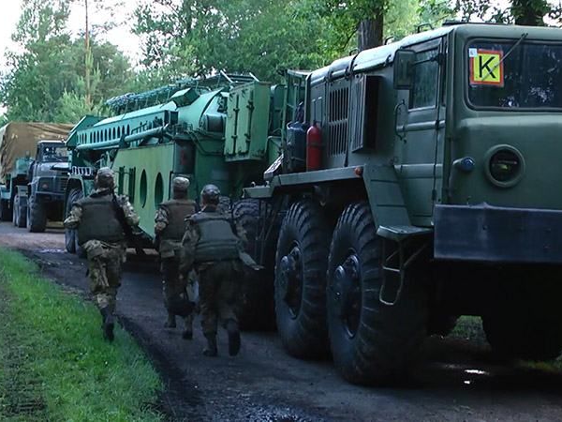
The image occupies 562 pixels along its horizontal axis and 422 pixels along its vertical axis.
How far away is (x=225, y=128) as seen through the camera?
14948mm

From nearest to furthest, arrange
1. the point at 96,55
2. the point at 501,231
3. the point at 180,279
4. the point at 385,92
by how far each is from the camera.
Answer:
the point at 501,231, the point at 385,92, the point at 180,279, the point at 96,55

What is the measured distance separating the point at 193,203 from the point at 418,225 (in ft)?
12.2

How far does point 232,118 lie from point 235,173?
0.82m

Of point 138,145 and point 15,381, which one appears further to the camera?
point 138,145

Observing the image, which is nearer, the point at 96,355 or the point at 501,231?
the point at 501,231

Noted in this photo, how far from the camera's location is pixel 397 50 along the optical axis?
27.7ft

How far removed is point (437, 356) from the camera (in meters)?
10.6

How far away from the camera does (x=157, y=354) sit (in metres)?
10.0

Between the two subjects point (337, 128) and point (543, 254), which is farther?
point (337, 128)

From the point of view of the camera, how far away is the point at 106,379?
27.9 ft

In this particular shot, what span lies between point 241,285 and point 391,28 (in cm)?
2378

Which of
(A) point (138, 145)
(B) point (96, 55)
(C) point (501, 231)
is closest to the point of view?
(C) point (501, 231)

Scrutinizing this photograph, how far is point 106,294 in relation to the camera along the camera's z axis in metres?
10.5

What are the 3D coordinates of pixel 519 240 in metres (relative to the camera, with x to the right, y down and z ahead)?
(1.63, 0.20, 7.48)

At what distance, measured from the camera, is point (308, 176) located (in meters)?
9.85

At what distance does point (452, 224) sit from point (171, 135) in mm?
8476

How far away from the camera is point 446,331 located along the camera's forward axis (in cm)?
985

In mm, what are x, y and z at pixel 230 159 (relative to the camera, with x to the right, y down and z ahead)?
(-674, -687, 14622)

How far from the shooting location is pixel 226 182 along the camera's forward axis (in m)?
15.0

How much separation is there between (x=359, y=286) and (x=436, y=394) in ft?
3.36

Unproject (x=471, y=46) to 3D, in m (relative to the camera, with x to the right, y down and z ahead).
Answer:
(1.38, -1.19, 7.93)

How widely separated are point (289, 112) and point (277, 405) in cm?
572
